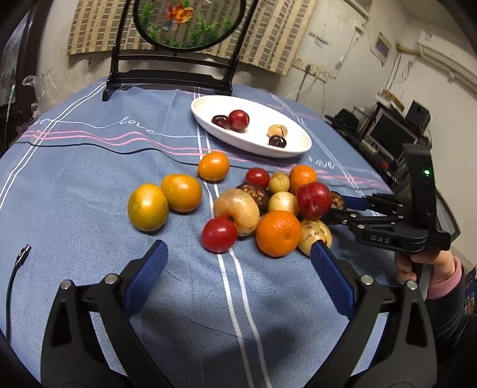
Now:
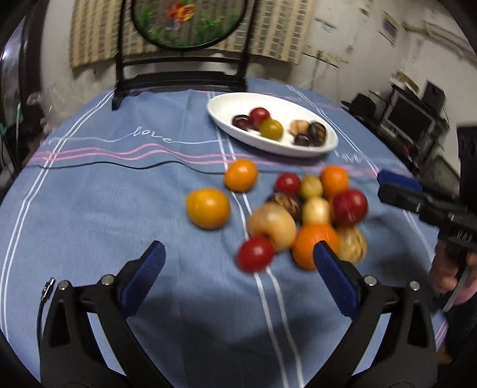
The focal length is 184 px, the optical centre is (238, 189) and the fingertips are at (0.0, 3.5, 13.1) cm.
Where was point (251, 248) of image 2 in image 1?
[215, 227]
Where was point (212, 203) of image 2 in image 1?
[184, 187]
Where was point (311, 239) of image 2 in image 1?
[273, 225]
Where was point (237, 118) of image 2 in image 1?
[217, 117]
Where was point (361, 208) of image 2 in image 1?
[324, 199]
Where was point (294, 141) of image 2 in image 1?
[269, 141]
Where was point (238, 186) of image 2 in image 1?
[210, 175]
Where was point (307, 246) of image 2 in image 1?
[269, 232]
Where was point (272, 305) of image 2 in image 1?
[233, 284]
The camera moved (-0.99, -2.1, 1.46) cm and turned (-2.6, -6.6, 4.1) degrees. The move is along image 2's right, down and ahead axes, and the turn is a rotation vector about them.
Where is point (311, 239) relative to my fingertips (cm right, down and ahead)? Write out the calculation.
Match in image 1: (273, 225)
Lens distortion: too large to triangulate
Depth by eye ≈ 13.9 cm
Right of the camera ≈ 6.0 cm
Down from the camera ≈ 4.1 cm
From the fingertips = (right, down, depth) - fingertips = (6.0, 4.1, 13.9) - (0.0, 3.5, 13.1) = (6.0, 0.6, 0.8) cm
If I closed now, would that point be between the fingertips? no
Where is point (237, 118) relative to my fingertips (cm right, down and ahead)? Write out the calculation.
Match in image 1: (217, 117)
Lens distortion: small
Without the rotation = (217, 117) rotated by (2.6, 6.6, -4.1) degrees = (233, 109)
Parallax in y = 109 - 118 = -9 px, too small to triangulate
Depth by eye ≈ 28.4 cm
Right of the camera ≈ -0.1 cm
Down from the camera ≈ -11.6 cm
From the fingertips = (right, down, depth) - fingertips = (-0.1, -11.6, 28.4) - (0.0, 3.5, 13.1) = (-0.1, -15.1, 15.3) cm
If I closed now, would that point be between the fingertips? no
